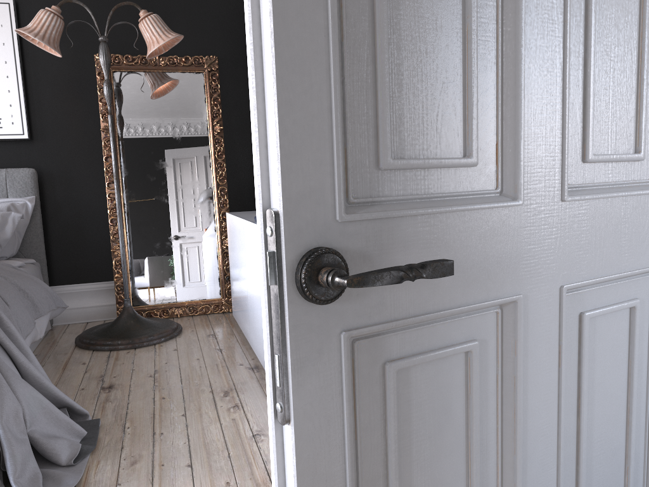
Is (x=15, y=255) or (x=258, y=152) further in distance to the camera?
(x=15, y=255)

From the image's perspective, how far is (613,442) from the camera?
4.04ft

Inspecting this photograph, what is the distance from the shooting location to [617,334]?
120 cm

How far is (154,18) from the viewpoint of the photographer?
13.1ft

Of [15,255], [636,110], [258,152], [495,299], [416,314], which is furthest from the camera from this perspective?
[15,255]

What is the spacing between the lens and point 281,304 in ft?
2.45

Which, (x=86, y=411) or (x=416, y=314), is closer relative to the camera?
(x=416, y=314)

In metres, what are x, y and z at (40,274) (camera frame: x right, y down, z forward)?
(-2.20, 0.16, 4.36)

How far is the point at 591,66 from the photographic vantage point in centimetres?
105

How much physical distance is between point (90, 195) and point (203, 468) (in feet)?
10.3

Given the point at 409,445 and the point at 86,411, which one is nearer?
the point at 409,445

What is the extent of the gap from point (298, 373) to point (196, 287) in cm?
419

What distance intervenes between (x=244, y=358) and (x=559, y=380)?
8.96 ft

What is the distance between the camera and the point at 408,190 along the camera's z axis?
863mm

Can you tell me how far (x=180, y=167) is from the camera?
15.6 ft

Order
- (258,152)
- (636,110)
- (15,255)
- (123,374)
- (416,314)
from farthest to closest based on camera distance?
(15,255) > (123,374) > (636,110) > (416,314) > (258,152)

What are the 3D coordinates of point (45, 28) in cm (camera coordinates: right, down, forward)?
(-187, -151, 377)

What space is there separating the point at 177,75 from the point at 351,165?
4.35 m

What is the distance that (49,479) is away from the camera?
2.17 m

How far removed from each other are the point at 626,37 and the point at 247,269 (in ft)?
8.99

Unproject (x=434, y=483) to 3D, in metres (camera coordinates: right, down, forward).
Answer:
(0.19, 0.39, 0.95)

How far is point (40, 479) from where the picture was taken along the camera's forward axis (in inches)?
82.9

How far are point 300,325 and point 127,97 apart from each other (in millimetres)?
4395
